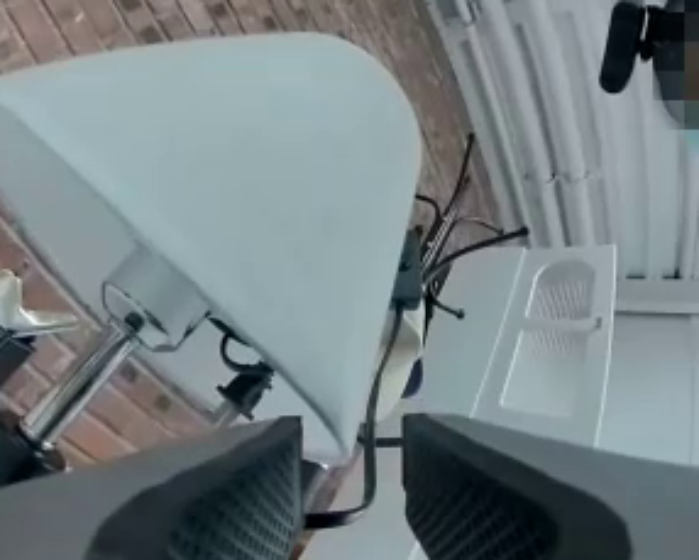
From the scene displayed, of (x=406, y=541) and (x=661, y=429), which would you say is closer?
(x=406, y=541)

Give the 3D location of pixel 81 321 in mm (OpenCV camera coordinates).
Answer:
(-421, 74, 515)

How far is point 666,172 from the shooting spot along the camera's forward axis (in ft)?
5.107

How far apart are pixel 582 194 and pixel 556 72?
1.998ft

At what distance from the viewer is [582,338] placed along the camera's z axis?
0.874 metres

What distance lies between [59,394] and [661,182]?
7.891 feet

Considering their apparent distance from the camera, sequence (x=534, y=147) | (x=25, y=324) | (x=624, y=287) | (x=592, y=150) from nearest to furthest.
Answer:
1. (x=25, y=324)
2. (x=534, y=147)
3. (x=592, y=150)
4. (x=624, y=287)

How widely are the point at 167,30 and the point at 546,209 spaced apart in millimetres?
1747

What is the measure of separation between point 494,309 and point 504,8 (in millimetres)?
1163

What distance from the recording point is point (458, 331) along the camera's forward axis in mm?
1094

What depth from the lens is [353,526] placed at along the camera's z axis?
2.625ft

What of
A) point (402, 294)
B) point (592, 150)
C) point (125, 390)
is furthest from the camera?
point (592, 150)

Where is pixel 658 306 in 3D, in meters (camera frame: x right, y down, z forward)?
(1.924, 0.214, 1.922)

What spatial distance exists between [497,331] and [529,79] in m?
1.088

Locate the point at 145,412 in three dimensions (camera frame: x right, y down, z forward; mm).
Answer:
(-356, 238, 596)

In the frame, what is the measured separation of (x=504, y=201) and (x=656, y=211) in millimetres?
940

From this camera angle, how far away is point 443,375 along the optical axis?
1009 millimetres

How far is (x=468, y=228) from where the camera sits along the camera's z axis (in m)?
1.559

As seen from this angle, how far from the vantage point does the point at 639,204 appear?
1768mm

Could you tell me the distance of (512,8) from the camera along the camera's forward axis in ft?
4.139

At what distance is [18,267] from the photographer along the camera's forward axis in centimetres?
43.8

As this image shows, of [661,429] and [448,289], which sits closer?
[448,289]

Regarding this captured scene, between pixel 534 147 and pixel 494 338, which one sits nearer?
pixel 494 338
